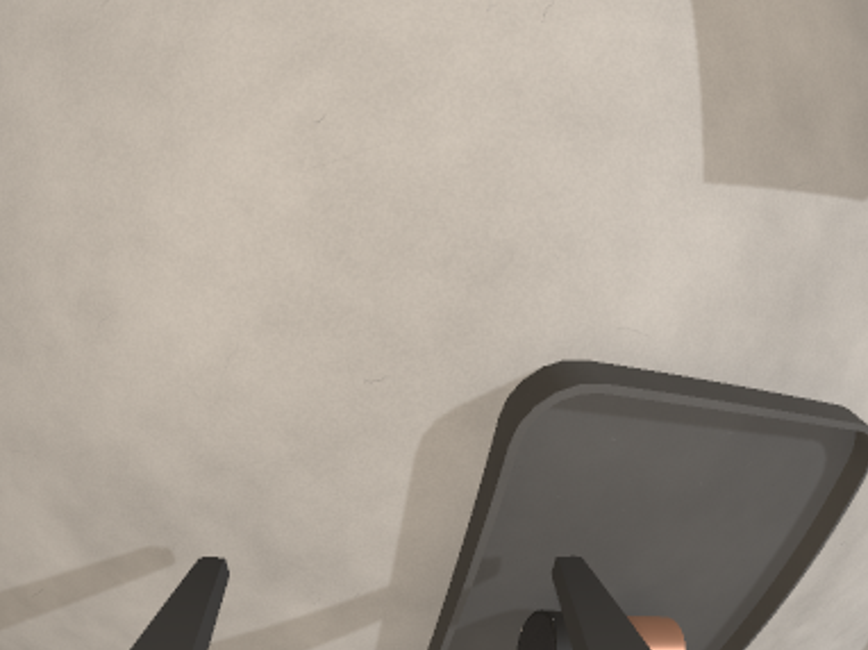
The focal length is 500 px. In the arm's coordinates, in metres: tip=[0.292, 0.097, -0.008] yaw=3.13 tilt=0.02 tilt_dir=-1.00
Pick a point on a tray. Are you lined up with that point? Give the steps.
Tray: pixel (644, 528)
Going straight down, the gripper lands at: (391, 533)
Error right in the picture: about 0.071 m
Error up in the picture: about 0.000 m
Picture right, in the arm's axes = (cos(yaw), sin(yaw)) = (cos(3.13), sin(3.13)) = (-1.000, 0.012)
Picture up, in the arm's axes = (-sin(yaw), cos(yaw)) = (-0.012, -1.000)
Move = error right * picture right + error up * picture up = 0.071 * (-1.000, 0.012) + 0.000 * (-0.012, -1.000) = (-0.071, 0.001) m
New position = tip + move = (0.292, 0.097) + (-0.071, 0.001) = (0.221, 0.098) m
Distance to move = sqrt((-0.071)^2 + 0.001^2) = 0.071 m
Lined up (within 0.02 m)? 0.071 >= 0.02, so no
